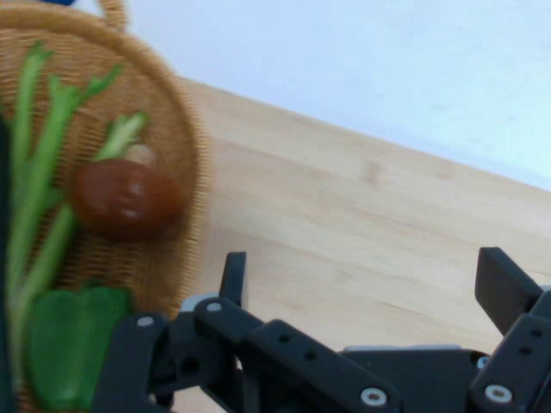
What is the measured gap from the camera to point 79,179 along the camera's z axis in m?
0.35

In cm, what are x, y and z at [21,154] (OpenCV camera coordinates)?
(-19.0, -3.8, 39.1)

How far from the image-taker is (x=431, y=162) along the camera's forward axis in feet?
1.56

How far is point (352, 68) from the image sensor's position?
19.38 inches

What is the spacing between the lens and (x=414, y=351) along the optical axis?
0.384 feet

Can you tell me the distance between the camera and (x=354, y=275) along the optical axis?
0.43 meters

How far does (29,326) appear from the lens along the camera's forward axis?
34.0cm

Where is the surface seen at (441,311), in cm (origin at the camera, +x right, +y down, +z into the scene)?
(13.8, 8.9, 43.7)

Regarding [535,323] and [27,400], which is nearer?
[535,323]

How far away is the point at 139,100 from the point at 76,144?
61 mm

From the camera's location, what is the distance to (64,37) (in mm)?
411

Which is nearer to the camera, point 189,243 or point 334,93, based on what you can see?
point 189,243

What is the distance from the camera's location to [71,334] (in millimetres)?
334

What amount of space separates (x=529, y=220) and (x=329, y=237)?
0.19 metres

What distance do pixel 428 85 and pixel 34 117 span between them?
1.143 feet

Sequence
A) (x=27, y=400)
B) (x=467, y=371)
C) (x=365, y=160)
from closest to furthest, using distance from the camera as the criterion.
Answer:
(x=467, y=371)
(x=27, y=400)
(x=365, y=160)

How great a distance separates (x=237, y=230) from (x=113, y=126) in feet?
0.42

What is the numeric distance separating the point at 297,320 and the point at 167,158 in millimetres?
164

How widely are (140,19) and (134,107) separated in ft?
0.35

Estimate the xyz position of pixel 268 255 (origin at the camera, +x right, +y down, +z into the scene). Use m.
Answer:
(-0.007, 0.041, 0.428)

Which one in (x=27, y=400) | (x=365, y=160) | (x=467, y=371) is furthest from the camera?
(x=365, y=160)

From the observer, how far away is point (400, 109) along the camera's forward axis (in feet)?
1.60

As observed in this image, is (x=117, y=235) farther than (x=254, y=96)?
No
